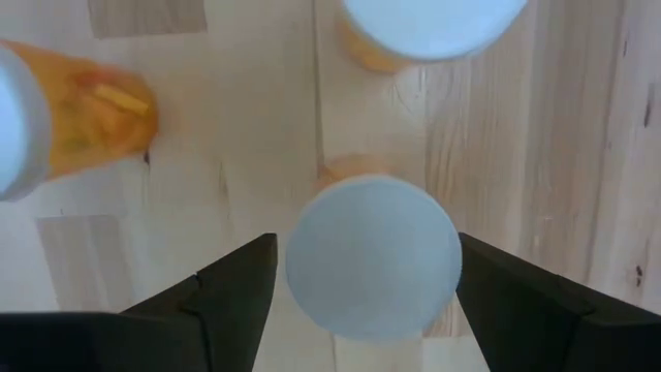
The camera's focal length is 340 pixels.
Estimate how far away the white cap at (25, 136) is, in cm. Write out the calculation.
Actual size ≈ 3.3 cm
Edges: (25, 65), (25, 195)
Apparent size = 195 - 65 = 130 px
Distance = focal length · actual size / apparent size = 340 · 3.3 / 130 = 8.6 cm
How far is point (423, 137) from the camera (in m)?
0.143
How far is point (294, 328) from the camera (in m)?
0.164
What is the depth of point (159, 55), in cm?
13.6
